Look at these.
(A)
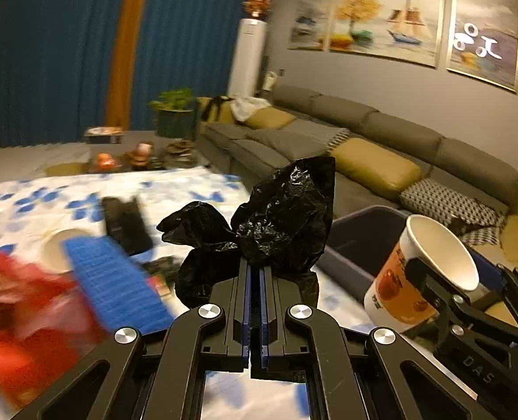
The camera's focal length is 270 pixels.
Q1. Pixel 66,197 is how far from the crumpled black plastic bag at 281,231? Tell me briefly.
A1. Roughly 0.51m.

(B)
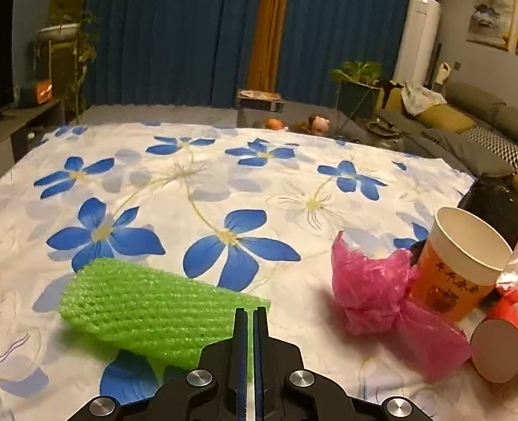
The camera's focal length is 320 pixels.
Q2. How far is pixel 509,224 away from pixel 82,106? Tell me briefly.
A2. About 3.35m apart.

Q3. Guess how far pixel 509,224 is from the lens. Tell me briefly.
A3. Close to 0.20m.

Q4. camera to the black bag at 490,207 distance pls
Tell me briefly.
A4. The camera is 0.21m from the black bag at 490,207.

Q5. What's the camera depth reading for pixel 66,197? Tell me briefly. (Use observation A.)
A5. About 0.44m from the camera.

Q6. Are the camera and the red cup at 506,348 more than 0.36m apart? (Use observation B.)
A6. no

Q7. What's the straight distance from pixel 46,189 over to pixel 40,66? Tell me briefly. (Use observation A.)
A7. Straight line: 2.87m.

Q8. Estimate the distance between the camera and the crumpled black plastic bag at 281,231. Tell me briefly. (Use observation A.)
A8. Maybe 0.11m.

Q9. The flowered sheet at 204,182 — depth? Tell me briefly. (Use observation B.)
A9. It's 0.34m away.

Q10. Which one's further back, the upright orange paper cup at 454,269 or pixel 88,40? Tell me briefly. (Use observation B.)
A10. My answer is pixel 88,40.

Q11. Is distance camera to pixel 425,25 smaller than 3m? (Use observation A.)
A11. yes

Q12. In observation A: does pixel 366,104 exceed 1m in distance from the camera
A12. yes

